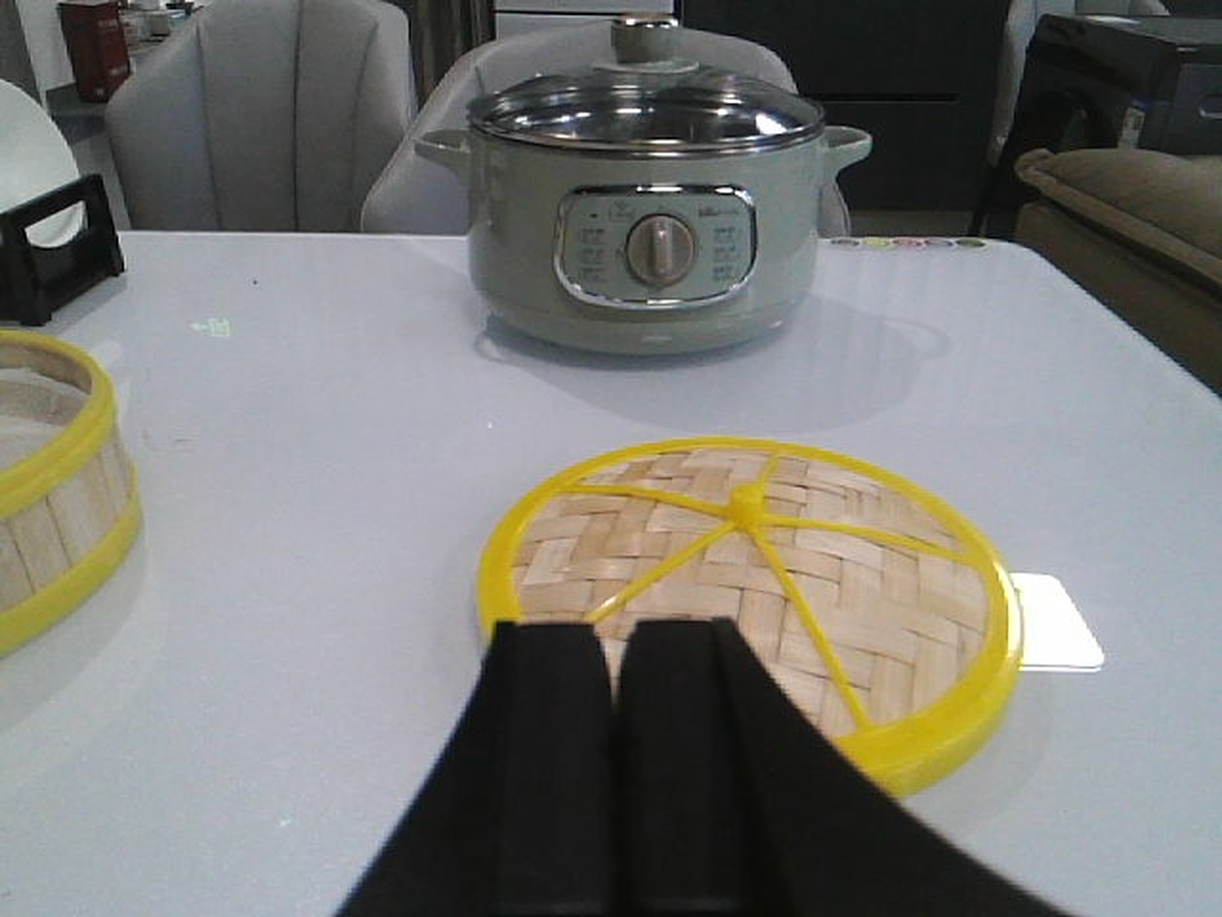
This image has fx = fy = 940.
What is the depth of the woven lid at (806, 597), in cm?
39.1
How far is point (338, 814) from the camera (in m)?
0.305
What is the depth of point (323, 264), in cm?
79.2
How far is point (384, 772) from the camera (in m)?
0.320
